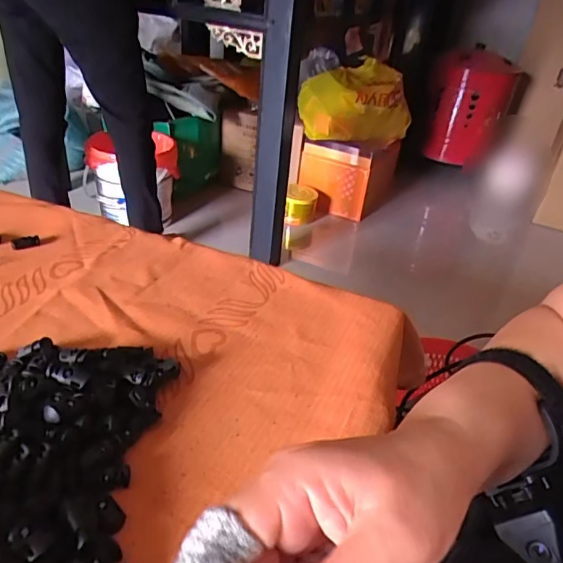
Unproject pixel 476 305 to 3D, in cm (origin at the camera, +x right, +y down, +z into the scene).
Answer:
(83.7, 10.1, 210.0)

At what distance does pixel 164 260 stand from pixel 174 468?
0.252 meters

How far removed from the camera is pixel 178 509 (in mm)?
283

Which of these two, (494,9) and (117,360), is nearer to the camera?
(117,360)

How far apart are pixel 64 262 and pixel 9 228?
0.092 m

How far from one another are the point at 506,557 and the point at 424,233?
1.955m

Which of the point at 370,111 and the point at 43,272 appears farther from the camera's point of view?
the point at 370,111

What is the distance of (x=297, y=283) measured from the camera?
0.490 meters

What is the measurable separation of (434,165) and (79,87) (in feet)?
4.911

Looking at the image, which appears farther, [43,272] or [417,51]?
[417,51]

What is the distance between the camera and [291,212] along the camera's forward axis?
1.689 m

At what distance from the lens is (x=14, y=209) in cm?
56.6

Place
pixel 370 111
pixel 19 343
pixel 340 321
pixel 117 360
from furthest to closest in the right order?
1. pixel 370 111
2. pixel 340 321
3. pixel 19 343
4. pixel 117 360

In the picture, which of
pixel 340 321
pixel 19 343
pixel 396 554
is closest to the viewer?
pixel 396 554

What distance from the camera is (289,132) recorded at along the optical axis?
1.541 metres

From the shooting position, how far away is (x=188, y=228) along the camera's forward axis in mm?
1657

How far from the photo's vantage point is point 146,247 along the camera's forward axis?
0.523m

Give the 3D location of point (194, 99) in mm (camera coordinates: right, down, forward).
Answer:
(-287, -599, 1605)

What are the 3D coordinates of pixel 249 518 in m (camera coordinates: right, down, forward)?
(-0.011, 0.080, 0.166)

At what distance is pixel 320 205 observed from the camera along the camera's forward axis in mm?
1790

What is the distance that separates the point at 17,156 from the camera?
1685mm

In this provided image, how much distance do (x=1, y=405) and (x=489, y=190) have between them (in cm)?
222.9

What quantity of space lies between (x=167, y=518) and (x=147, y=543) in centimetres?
1.7
